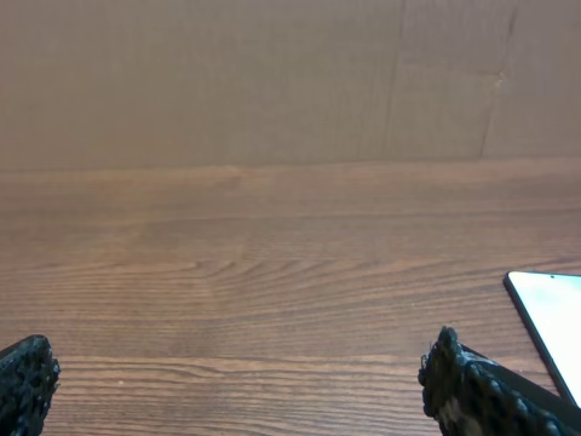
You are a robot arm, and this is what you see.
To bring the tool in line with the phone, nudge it right.
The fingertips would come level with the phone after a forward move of 7in.
